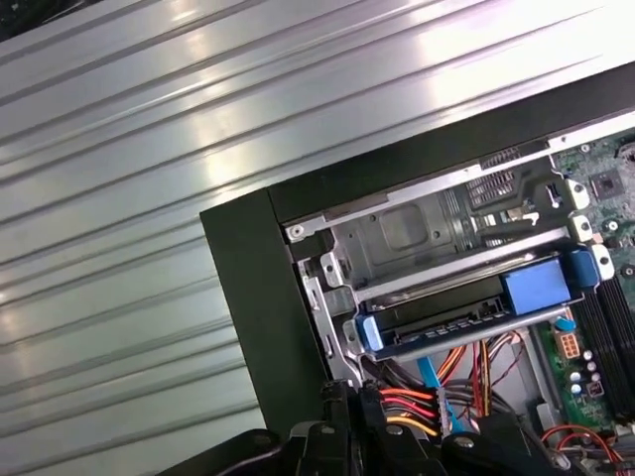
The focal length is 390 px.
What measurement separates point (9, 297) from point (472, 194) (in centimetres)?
45.1

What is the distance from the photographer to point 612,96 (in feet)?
0.564

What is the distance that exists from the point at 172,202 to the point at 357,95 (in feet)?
0.662

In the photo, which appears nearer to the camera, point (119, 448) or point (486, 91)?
point (486, 91)

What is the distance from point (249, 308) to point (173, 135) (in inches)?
10.04

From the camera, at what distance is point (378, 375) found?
0.283m

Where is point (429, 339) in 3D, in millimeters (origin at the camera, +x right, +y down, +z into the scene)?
(58, 50, 204)

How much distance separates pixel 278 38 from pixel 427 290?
0.287m

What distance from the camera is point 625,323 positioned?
0.311 m

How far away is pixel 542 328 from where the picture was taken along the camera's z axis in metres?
0.324

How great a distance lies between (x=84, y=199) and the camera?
38.3 cm

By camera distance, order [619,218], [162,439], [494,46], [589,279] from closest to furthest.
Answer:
[589,279]
[619,218]
[494,46]
[162,439]

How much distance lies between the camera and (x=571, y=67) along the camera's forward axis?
1.119ft

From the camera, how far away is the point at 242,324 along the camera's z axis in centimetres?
18.8

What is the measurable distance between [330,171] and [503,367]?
25.7 centimetres

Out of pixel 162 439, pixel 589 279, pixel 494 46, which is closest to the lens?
pixel 589 279

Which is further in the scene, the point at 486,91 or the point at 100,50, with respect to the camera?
the point at 100,50

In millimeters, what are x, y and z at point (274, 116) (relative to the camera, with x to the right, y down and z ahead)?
(-40, -118, 367)

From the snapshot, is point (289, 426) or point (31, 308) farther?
point (31, 308)

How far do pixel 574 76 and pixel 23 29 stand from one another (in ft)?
1.717

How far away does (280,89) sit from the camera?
0.366 m

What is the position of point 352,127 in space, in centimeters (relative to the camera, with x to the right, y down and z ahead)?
(3.2, -10.6, 35.9)

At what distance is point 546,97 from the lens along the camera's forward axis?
0.571ft
